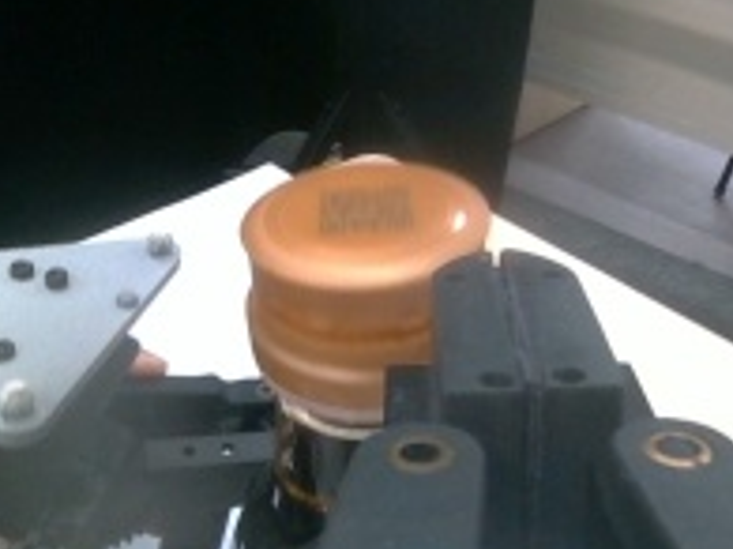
Guess how far the cap @ column 366, row 287 is from the lens. Report lengths in mm. Answer: 112
Guess how far the spot at column 216, row 88 is from the lens. Report lengths in mm. Answer: 1175
Guess how far the spot at column 610, row 20 is from the lens. Report lengths in mm. Answer: 1551
Guess how far the spot at column 92, row 133 is from the lens. Report lengths in mm. Answer: 1066
Guess how far the spot at column 219, row 456 is from the lens. Report lengths in mm. Answer: 196
Guess how far the spot at column 152, row 118 is from the lens. Report lengths in mm. Answer: 1120
From the camera's point of view, is the spot at column 452, row 39 more than 3100 millimeters away? Answer: no
Compute the depth of the spot at column 467, row 99 in camera coordinates. Report lengths in mm. Answer: 1456
